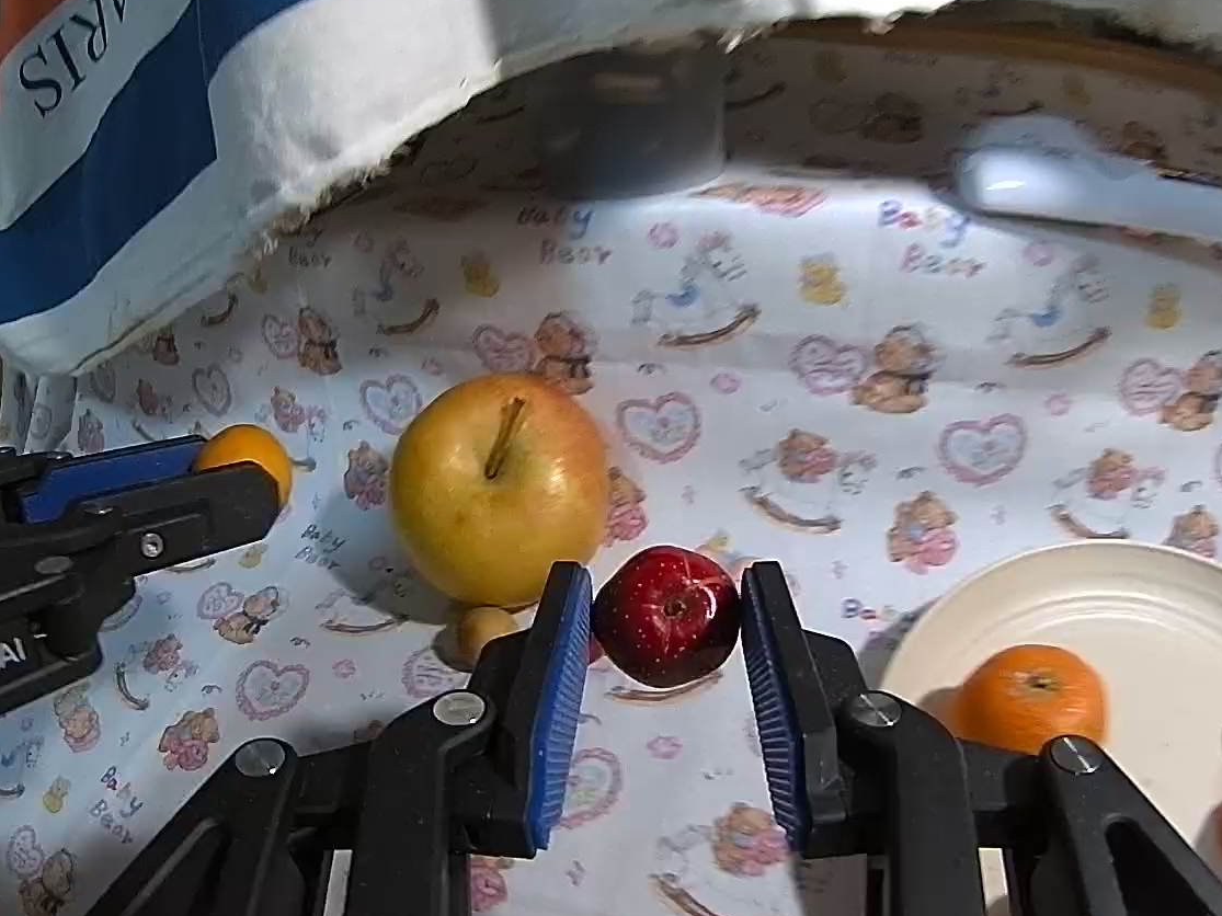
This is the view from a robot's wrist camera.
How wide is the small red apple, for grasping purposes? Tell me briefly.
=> Probably around 26 millimeters.
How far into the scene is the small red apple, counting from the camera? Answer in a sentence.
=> The small red apple sits about 114 millimeters away.
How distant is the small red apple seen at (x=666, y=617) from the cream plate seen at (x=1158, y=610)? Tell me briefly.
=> About 215 millimeters apart.
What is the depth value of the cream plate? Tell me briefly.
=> Close to 201 millimeters.
